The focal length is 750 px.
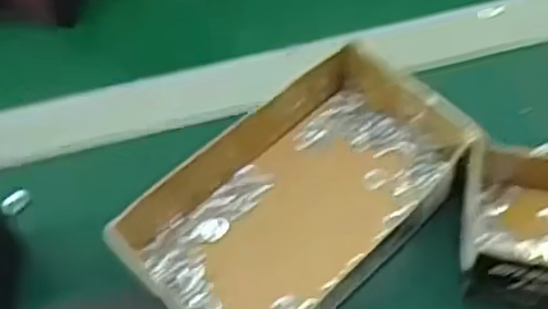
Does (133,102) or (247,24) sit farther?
(247,24)

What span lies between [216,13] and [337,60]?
1.229 ft

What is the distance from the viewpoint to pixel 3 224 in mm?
383

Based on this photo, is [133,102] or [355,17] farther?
[355,17]

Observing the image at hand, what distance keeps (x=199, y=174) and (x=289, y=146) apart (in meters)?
0.054

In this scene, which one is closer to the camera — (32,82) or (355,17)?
(32,82)

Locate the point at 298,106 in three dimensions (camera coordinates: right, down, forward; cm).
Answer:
(1.4, -2.7, 43.8)

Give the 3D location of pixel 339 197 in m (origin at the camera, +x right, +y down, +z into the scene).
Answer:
(0.037, 0.024, 0.425)

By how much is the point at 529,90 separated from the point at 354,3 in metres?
0.373

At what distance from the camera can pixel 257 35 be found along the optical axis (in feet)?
2.617

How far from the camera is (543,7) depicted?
0.486 meters

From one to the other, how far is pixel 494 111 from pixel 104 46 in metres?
0.416

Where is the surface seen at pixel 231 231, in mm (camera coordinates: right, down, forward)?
(-23, 42, 409)

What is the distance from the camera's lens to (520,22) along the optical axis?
47.5 centimetres

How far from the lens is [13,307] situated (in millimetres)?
384

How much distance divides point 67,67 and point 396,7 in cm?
33.7

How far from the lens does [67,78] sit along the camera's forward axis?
70.7cm

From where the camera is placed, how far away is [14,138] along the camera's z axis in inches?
18.92

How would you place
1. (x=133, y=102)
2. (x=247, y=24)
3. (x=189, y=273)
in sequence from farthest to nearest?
1. (x=247, y=24)
2. (x=133, y=102)
3. (x=189, y=273)

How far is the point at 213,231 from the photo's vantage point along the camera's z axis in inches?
15.99

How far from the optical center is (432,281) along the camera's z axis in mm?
383

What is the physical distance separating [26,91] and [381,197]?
38.5 centimetres

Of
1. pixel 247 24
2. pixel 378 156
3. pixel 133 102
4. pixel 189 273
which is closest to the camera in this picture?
pixel 189 273
